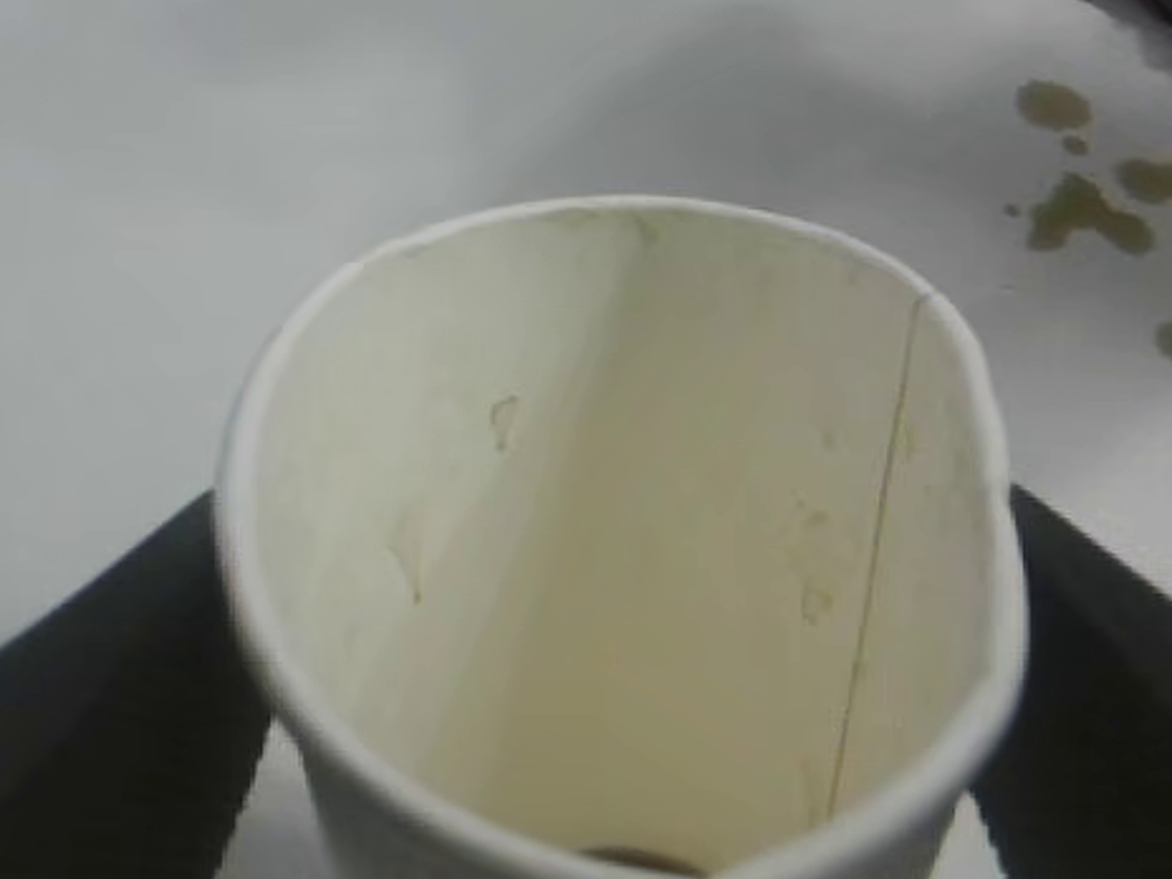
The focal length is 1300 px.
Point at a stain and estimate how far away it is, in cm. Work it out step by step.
Pixel: (1074, 208)
Edge pixels: (1032, 210), (1138, 216)
Size in pixels = √((1138 − 1032)² + (216 − 210)²) = 106 px
True size ≈ 2.3 cm
Depth = focal length × true size ÷ size in pixels = 1300 × 2.3 ÷ 106 = 28.2 cm
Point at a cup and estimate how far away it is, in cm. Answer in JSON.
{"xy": [620, 541], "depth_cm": 15.6}
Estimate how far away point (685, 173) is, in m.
0.291
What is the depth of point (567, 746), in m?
0.169
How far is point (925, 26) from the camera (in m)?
0.323
